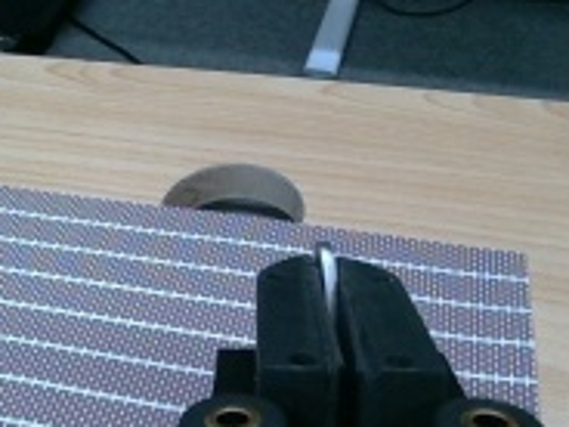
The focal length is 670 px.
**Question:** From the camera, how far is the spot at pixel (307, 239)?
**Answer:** Close to 9 inches.

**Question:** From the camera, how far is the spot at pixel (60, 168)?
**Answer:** Close to 10 inches.

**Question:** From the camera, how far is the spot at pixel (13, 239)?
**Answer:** Close to 9 inches.

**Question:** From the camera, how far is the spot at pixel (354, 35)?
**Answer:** Close to 60 inches.

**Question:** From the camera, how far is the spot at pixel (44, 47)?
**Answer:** Close to 61 inches.

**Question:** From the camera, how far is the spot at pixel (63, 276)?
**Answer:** Close to 8 inches.

